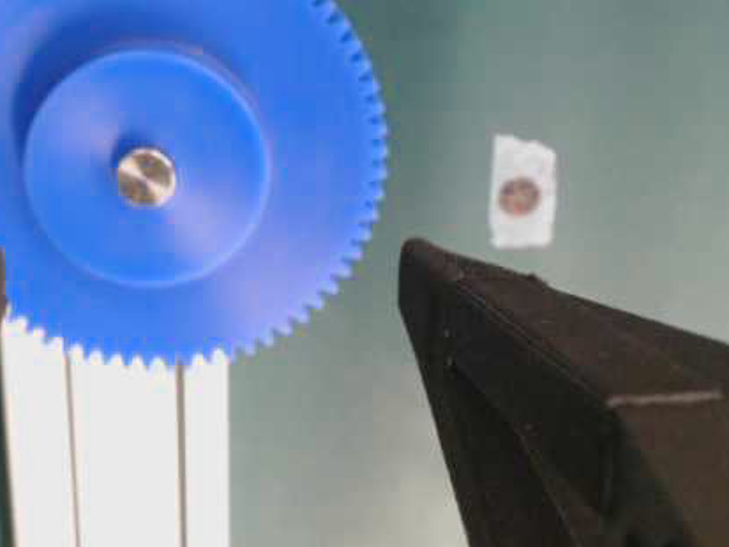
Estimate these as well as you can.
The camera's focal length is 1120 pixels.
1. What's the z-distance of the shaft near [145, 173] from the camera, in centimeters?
22.8 cm
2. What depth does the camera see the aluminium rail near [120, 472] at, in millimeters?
322 mm
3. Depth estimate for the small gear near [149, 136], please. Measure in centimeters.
22.8 cm
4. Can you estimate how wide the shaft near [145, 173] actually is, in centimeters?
1.1 cm
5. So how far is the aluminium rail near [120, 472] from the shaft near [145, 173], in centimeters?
12.5 cm
